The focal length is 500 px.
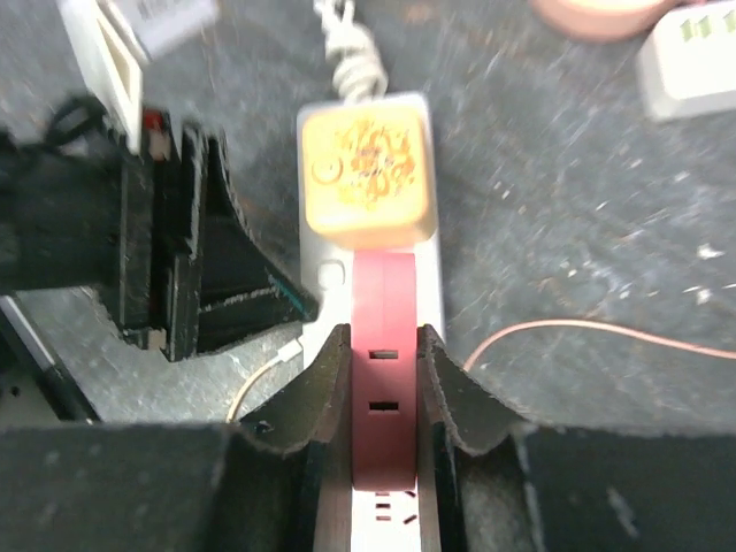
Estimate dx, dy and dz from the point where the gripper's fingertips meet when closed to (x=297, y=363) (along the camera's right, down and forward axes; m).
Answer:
(-0.049, 0.038, 0.162)

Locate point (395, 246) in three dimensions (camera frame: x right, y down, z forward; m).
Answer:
(0.015, -0.016, 0.265)

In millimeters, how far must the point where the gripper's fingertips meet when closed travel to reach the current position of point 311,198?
98

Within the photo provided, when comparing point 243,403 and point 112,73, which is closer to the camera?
point 112,73

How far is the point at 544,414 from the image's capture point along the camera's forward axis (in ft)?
0.917

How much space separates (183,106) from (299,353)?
7.41 inches

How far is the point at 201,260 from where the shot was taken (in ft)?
0.667

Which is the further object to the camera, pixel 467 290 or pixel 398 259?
pixel 467 290

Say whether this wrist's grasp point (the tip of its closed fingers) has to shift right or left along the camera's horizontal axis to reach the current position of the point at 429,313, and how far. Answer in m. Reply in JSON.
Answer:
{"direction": "right", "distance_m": 0.028}

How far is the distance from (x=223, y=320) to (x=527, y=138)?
204 mm

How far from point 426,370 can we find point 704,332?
0.783 feet

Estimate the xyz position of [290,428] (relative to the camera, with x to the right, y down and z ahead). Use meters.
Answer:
(-0.012, 0.023, 0.076)

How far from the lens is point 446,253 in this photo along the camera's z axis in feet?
0.984

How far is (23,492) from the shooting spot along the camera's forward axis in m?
0.033

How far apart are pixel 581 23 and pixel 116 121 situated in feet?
0.838

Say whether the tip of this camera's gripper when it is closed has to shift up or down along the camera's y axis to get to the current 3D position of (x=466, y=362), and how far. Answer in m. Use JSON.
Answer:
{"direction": "down", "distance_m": 0.034}

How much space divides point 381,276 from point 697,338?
23.4 centimetres

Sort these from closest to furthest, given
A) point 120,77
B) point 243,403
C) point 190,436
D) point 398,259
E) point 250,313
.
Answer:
point 190,436 < point 398,259 < point 120,77 < point 250,313 < point 243,403

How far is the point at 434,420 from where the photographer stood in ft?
0.262

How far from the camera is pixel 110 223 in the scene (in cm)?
19.6

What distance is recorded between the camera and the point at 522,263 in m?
0.291

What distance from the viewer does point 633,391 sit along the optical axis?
271 mm

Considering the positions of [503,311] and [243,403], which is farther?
[243,403]

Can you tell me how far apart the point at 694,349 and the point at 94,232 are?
0.289 meters

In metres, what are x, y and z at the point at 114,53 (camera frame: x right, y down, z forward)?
(-0.088, -0.077, 0.176)

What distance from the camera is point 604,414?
27.3 centimetres

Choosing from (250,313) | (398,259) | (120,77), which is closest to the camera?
(398,259)
